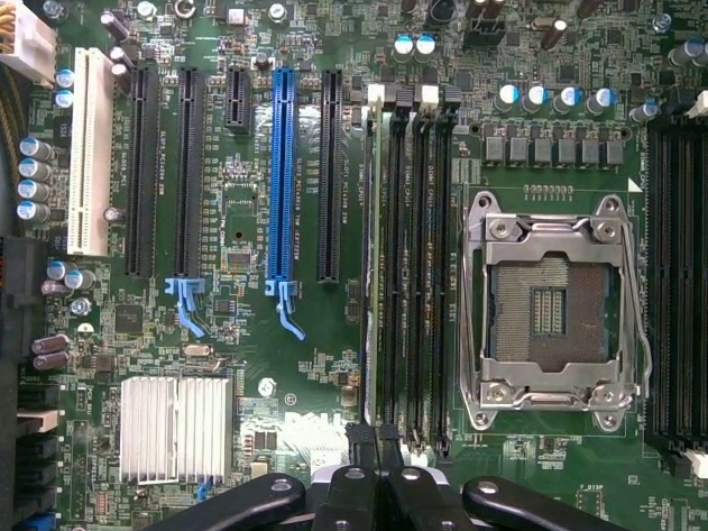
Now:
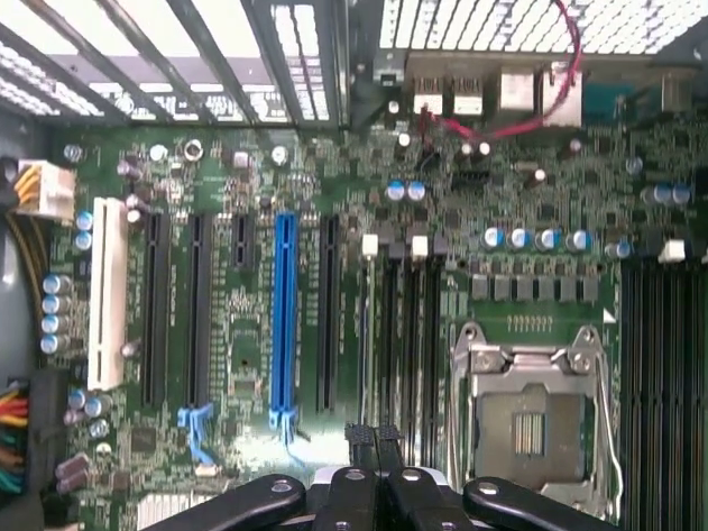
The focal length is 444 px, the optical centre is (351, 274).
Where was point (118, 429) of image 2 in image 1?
[101, 307]
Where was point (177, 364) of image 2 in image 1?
[166, 236]
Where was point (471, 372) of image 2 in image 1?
[486, 241]
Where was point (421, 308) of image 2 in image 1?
[430, 173]
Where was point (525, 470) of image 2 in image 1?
[545, 350]
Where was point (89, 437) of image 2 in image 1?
[69, 315]
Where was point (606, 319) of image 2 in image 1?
[631, 189]
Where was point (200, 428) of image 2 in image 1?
[189, 297]
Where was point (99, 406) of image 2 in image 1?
[80, 278]
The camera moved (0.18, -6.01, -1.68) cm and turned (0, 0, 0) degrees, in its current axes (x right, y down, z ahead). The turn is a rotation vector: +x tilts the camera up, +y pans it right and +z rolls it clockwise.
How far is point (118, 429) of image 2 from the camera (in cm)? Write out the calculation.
Match in image 1: (101, 307)
Lens distortion: small
With the camera's turn undone = (101, 307) rotated by (0, 0, 0) degrees = (101, 307)
Shift in y = 307 − 429 = -122 px
Pixels from centre = 307 − 274 = 33 px
Depth = (focal length × move down − pixels from centre × move ahead) / shift = (444 × (-6.01) − 33 × (-1.68)) / (-122) = (-2668.44 − (-55.44)) / (-122) = -2613 / (-122) = 21.4 cm
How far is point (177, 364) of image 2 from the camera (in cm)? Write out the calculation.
Match in image 1: (166, 236)
Lens distortion: small
With the camera's turn undone = (166, 236) rotated by (0, 0, 0) degrees = (166, 236)
Shift in y = 236 − 364 = -128 px
Pixels from centre = 236 − 274 = -38 px
Depth = (focal length × move down − pixels from centre × move ahead) / shift = (444 × (-6.01) − (-38) × (-1.68)) / (-128) = (-2668.44 − 63.84) / (-128) = -2732.28 / (-128) = 21.3 cm
